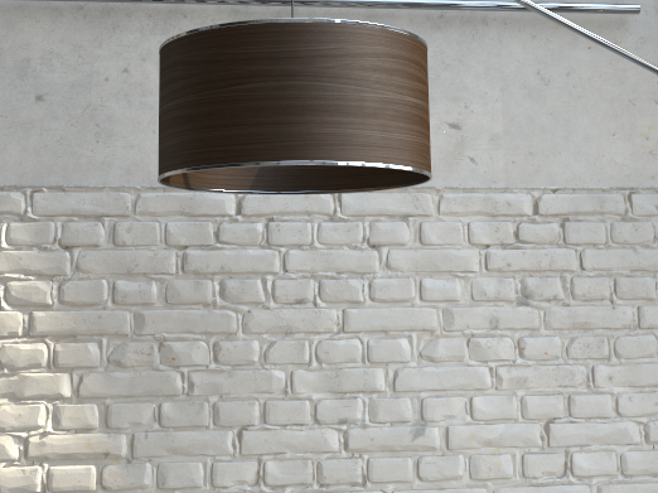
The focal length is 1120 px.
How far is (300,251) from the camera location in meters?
3.00

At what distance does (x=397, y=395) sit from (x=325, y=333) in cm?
25

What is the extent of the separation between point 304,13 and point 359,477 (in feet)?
4.08

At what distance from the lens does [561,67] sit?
10.3 feet

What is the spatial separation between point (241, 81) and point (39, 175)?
1064mm

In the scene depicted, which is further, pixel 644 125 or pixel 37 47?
pixel 644 125

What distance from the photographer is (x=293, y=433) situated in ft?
9.75

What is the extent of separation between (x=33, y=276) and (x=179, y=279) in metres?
0.38

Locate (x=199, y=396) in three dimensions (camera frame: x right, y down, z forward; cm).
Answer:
(-34, 38, 295)

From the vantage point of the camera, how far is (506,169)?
3.10 metres

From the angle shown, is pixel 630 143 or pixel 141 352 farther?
pixel 630 143

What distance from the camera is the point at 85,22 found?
2.93 meters

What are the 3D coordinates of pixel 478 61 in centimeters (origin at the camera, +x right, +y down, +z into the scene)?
(42, -52, 311)

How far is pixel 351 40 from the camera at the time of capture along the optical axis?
6.69 feet

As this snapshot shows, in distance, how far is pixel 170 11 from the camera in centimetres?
297

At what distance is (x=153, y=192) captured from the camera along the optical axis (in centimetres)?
295

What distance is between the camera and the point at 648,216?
317 centimetres

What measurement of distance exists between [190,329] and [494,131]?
992mm

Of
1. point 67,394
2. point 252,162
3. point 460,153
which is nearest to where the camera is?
point 252,162

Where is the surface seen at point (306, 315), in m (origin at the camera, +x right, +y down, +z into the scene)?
(-0.06, 0.18, 2.99)

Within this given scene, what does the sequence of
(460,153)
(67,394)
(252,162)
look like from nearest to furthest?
(252,162), (67,394), (460,153)

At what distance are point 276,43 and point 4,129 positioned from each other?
116cm
